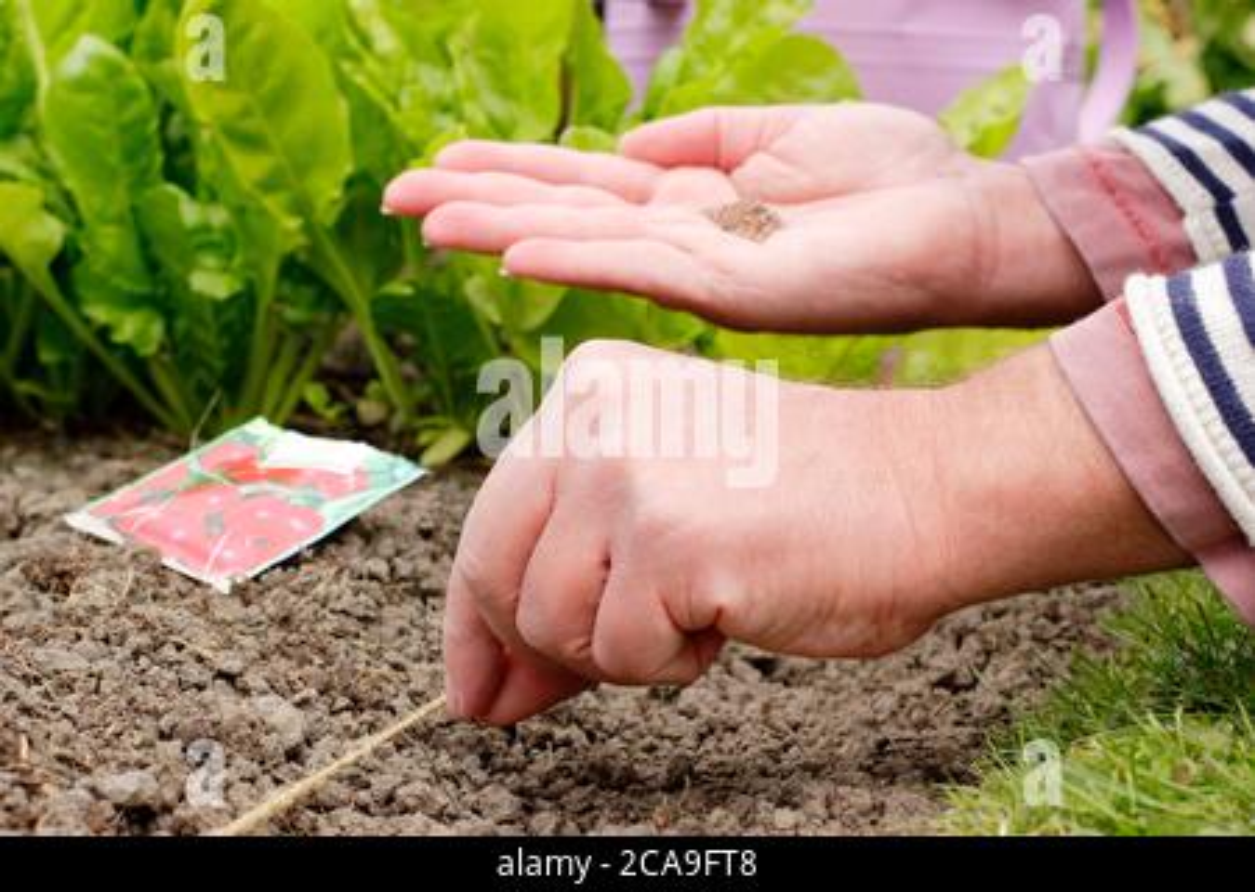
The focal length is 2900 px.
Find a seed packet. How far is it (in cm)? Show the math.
Pixel: (246, 500)
Opposite edges: (71, 525), (422, 469)
Span in the image = sqrt((422 - 71)^2 + (525 - 469)^2) = 355 px
Real span: about 12.1 cm
Depth = focal length * real span / span in the image = 2900 * 12.1 / 355 = 98.8 cm
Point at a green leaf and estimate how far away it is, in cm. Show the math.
Pixel: (107, 182)
Opposite edges: (90, 37), (138, 352)
Span in the image = sqrt((138 - 90)^2 + (352 - 37)^2) = 319 px
Real span: about 11.7 cm
Depth = focal length * real span / span in the image = 2900 * 11.7 / 319 = 106.4 cm
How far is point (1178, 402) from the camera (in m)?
0.794
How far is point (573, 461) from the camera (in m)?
0.811
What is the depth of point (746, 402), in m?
0.823
